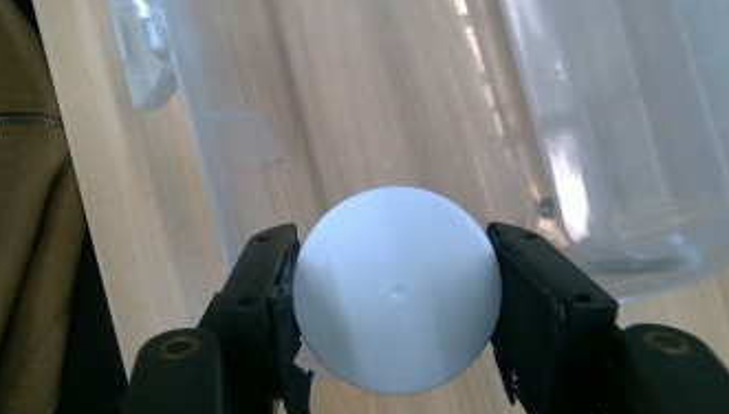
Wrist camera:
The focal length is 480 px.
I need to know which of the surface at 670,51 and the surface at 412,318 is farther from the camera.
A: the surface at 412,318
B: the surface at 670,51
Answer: B
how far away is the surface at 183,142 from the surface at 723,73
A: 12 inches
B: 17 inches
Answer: A
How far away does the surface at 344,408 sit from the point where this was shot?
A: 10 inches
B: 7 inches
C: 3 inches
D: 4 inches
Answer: A
